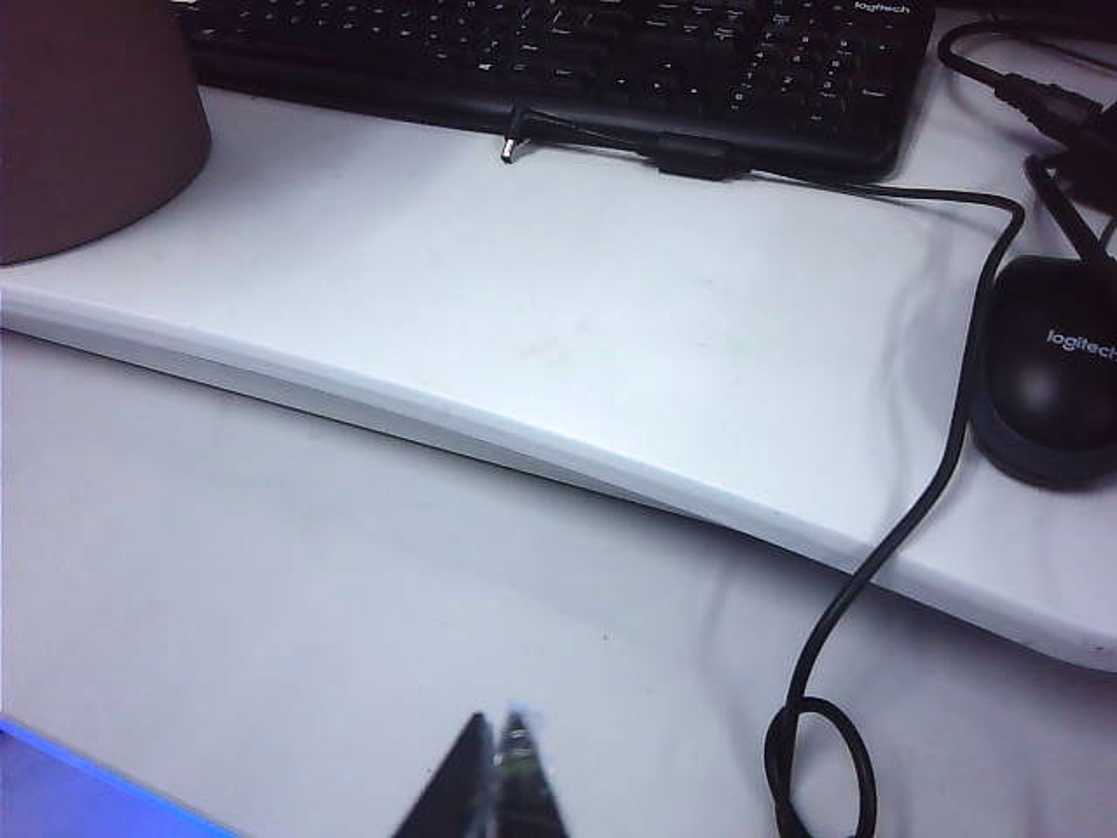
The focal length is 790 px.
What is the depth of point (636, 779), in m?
0.242
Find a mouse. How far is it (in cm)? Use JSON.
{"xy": [1044, 393], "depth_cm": 23.4}
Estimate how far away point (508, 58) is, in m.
0.426
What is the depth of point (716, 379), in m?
0.284
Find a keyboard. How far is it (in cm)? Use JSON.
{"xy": [800, 86], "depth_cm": 38.8}
